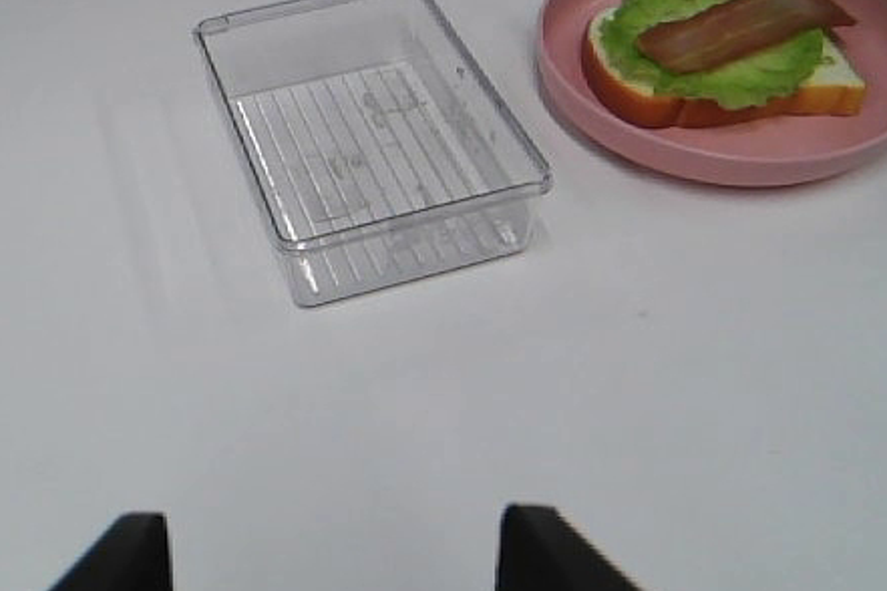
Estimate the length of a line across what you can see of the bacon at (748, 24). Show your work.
Real size ≈ 10.8 cm
Opposite edges: (646, 55), (828, 0)
Apparent size = √((828 - 646)² + (55 - 0)²) = 190 px
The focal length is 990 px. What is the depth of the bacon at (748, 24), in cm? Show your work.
Distance from the camera = focal length · real size / apparent size = 990 · 10.8 / 190 = 56.3 cm
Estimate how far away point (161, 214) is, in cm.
52.4
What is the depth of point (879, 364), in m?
0.44
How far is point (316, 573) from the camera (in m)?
0.39
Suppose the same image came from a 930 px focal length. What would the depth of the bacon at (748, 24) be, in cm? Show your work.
Distance from the camera = focal length · real size / apparent size = 930 · 10.8 / 190 = 52.9 cm
